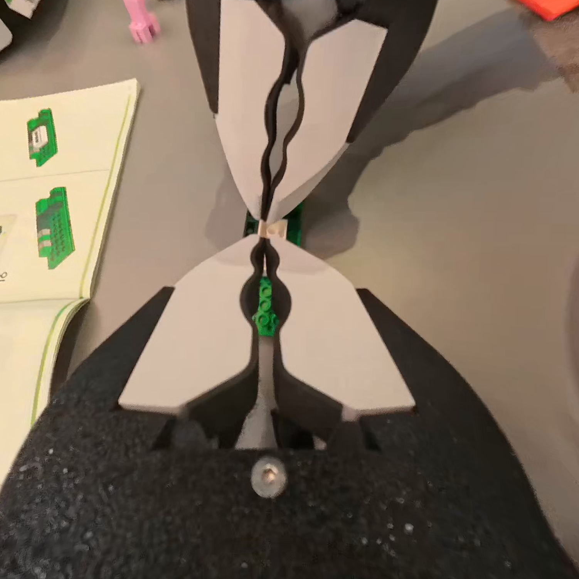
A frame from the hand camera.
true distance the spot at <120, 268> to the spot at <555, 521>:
24.1 centimetres.
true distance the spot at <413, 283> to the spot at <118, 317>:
17.0 centimetres.
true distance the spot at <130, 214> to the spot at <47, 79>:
20.3 centimetres.
